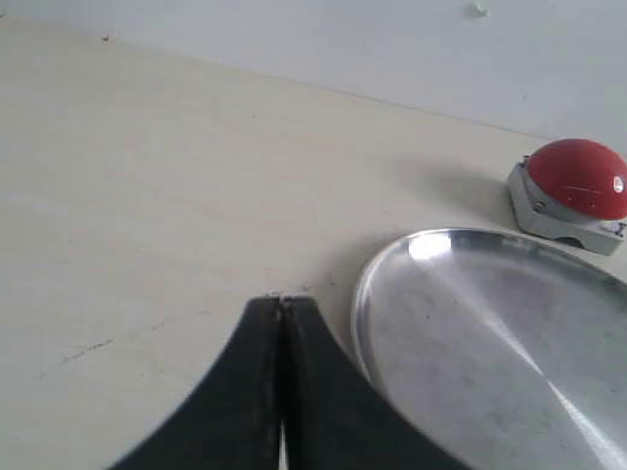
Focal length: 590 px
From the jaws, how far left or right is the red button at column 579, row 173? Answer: 24.8cm right
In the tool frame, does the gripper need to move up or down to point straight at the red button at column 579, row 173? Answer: down
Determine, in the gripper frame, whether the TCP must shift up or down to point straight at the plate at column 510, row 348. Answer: down
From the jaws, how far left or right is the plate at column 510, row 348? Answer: 15.0cm right
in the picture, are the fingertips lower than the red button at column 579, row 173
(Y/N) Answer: Y
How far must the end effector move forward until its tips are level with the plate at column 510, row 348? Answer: 22.5cm
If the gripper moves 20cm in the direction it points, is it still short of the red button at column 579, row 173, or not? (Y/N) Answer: Y
